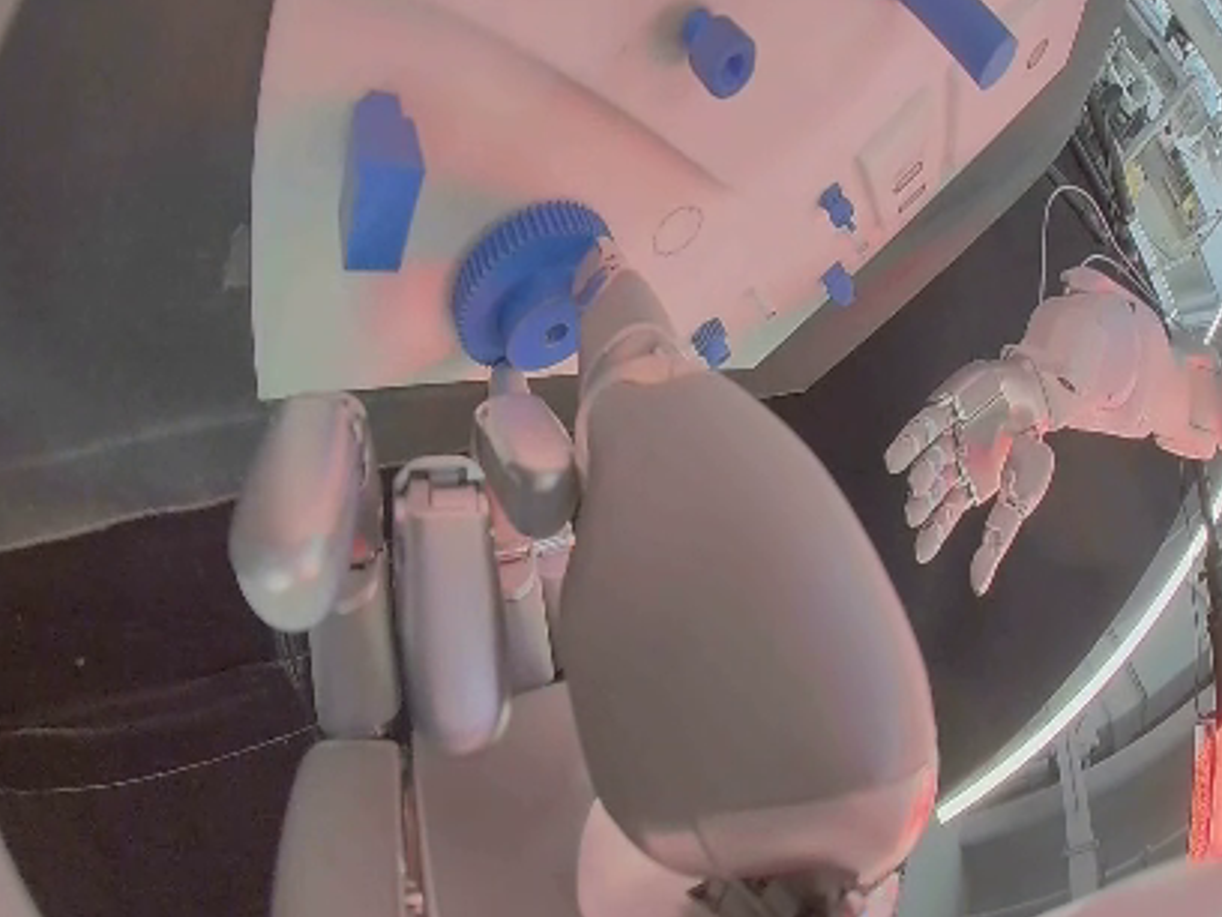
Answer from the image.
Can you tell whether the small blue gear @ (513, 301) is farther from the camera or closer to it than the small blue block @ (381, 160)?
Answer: farther
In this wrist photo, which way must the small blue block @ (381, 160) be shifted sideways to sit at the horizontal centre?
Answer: right
